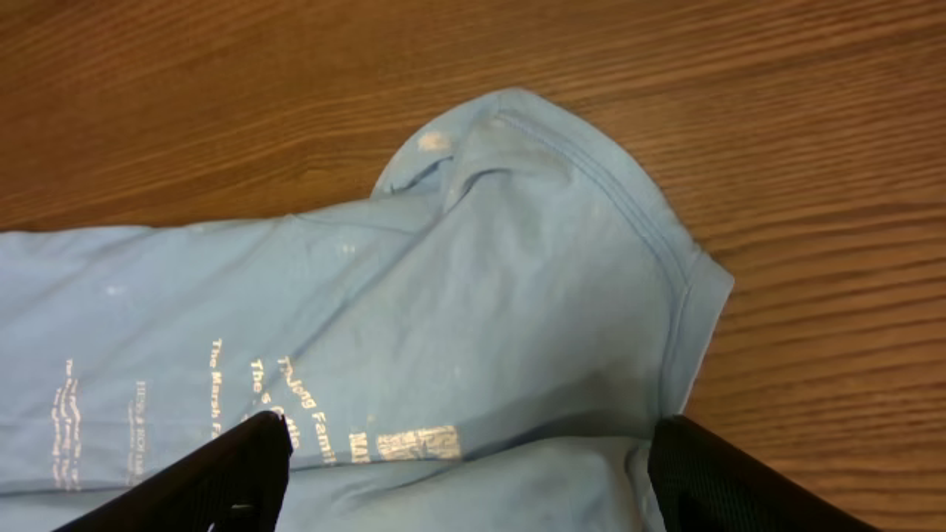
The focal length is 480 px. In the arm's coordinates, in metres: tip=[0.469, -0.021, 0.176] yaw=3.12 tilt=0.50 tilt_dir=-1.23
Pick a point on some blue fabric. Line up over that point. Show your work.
Blue fabric: pixel (464, 318)
Spot straight below the gripper: (530, 336)
Gap right in the picture ≈ -0.038 m
Gap up in the picture ≈ 0.010 m
Picture right, in the arm's axes = (cos(yaw), sin(yaw)) = (cos(3.12), sin(3.12)) = (-1.000, 0.022)
Picture up, in the arm's axes = (-sin(yaw), cos(yaw)) = (-0.022, -1.000)
Move = gap right × picture right + gap up × picture up = -0.038 × (-1.000, 0.022) + 0.010 × (-0.022, -1.000) = (0.038, -0.011) m
New position = tip + move = (0.469, -0.021) + (0.038, -0.011) = (0.507, -0.032) m
Distance to move = √(0.038² + (-0.011)²) = 0.040 m
Lined up before the move (within 0.02 m)? 0.040 ≥ 0.02, so no
